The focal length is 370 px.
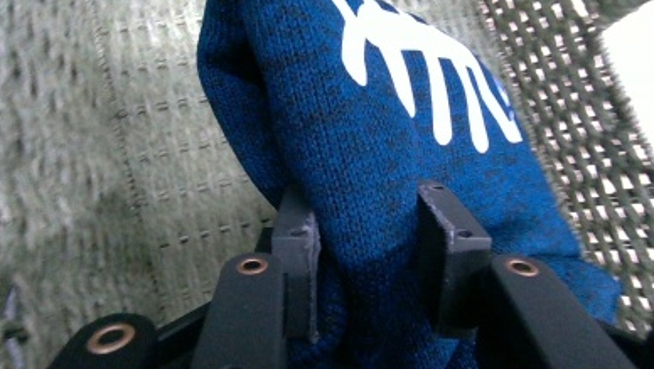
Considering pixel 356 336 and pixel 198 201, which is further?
pixel 198 201

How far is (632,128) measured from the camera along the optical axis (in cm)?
18.5

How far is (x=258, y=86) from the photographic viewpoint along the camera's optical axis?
9.8cm

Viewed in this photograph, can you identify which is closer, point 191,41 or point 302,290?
point 302,290

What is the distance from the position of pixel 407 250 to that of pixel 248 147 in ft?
0.161

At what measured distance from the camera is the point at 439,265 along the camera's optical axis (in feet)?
0.249

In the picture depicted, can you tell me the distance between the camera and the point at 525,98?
0.246 meters

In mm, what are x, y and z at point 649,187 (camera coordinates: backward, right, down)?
(-184, 166, 2)

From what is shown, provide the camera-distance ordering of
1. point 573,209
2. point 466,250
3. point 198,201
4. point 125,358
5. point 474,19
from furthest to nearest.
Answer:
point 474,19 → point 573,209 → point 198,201 → point 466,250 → point 125,358

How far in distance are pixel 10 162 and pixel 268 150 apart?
6.6 centimetres

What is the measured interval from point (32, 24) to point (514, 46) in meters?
0.261

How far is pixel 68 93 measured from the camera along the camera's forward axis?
0.141 m

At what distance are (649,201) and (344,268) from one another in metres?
0.194

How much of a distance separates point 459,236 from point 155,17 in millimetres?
220

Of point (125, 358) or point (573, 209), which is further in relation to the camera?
point (573, 209)

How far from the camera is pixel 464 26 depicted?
25.9cm

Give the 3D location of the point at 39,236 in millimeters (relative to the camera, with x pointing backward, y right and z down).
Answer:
(-98, -77, 14)

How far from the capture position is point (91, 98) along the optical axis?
0.167m

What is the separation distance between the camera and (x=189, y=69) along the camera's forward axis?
0.697 ft

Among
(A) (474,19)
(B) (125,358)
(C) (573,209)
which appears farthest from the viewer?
(A) (474,19)

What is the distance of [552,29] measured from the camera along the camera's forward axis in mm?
215

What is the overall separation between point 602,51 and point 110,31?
27.0cm

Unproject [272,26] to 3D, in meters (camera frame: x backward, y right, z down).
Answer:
(-0.082, -0.012, -0.036)
